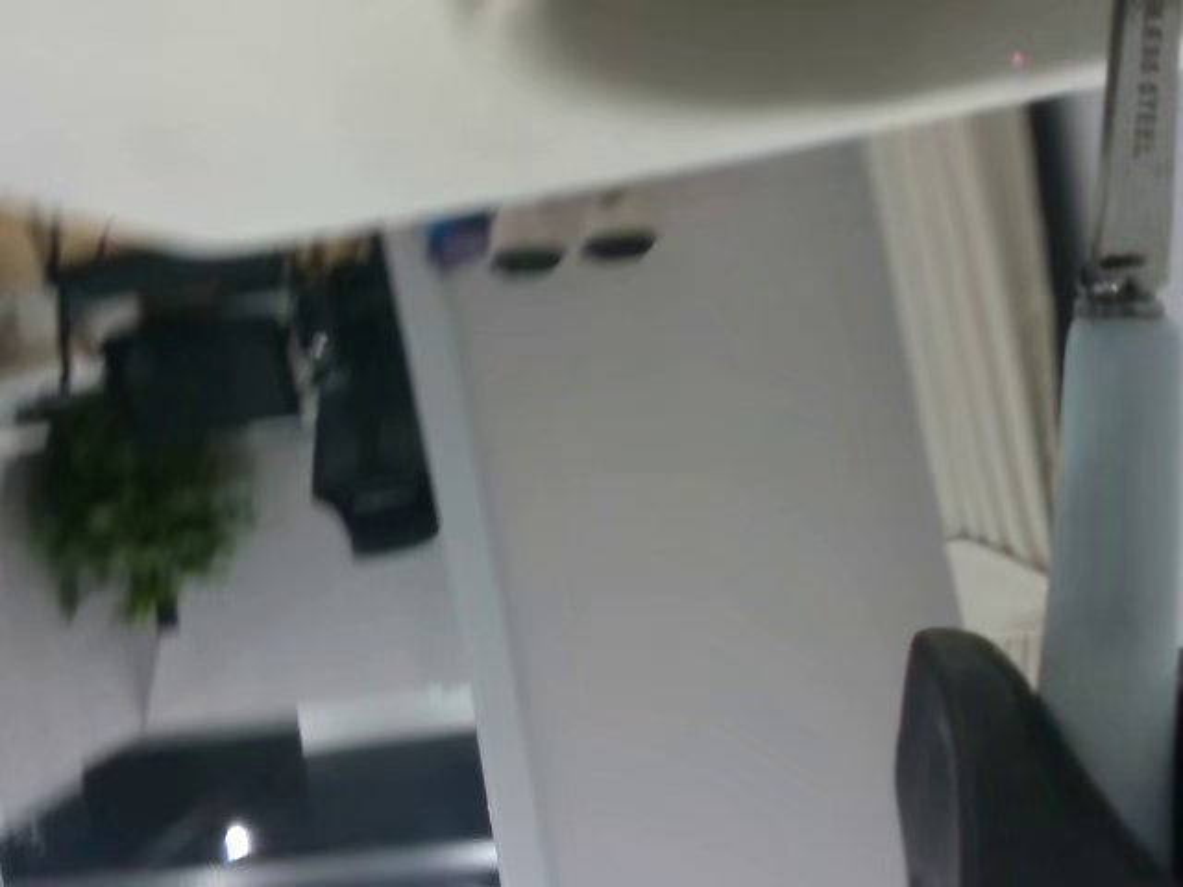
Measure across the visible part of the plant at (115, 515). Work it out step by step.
Actual size: about 93.1 cm
Edges: (31, 484), (227, 556)
Apparent size = sqrt((227 - 31)^2 + (556 - 484)^2) = 209 px
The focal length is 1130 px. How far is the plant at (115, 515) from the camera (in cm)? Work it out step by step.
Depth = focal length * actual size / apparent size = 1130 * 93.1 / 209 = 503.4 cm
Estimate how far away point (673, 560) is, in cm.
163.6
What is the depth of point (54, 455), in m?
5.298
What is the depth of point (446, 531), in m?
1.681
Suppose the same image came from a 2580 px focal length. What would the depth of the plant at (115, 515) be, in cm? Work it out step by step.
Depth = focal length * actual size / apparent size = 2580 * 93.1 / 209 = 1149.3 cm
